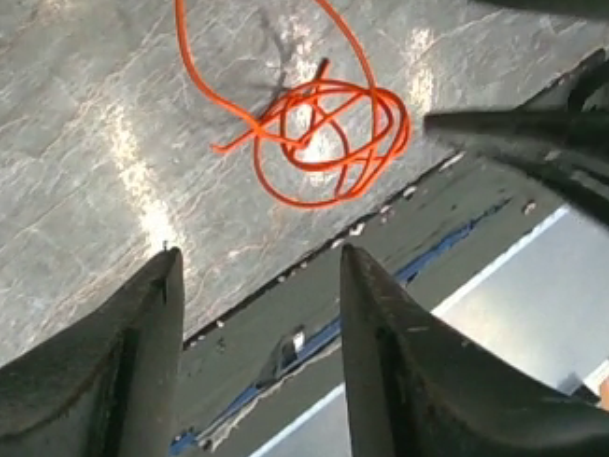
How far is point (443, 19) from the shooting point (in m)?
0.280

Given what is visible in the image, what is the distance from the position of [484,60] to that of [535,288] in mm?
255

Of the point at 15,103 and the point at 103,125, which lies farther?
the point at 103,125

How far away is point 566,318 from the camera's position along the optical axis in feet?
2.047

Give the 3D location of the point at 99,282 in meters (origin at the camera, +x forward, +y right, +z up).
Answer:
(0.244, -0.069, -0.018)

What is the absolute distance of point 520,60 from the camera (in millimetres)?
335

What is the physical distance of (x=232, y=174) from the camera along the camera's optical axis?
255mm

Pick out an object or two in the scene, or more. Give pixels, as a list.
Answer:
- orange cable [314, 137]

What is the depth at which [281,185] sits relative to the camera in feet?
0.906

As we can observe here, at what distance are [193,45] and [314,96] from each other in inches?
2.18

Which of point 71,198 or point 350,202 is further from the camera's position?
point 350,202

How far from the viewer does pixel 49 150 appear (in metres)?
0.199

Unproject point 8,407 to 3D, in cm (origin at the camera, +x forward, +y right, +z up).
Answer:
(7.1, -2.9, -1.7)

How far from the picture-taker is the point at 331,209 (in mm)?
308

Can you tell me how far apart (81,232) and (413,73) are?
0.143m

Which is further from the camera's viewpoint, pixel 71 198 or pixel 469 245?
pixel 469 245

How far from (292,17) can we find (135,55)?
0.182 ft

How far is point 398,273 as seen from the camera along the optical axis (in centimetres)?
37.7
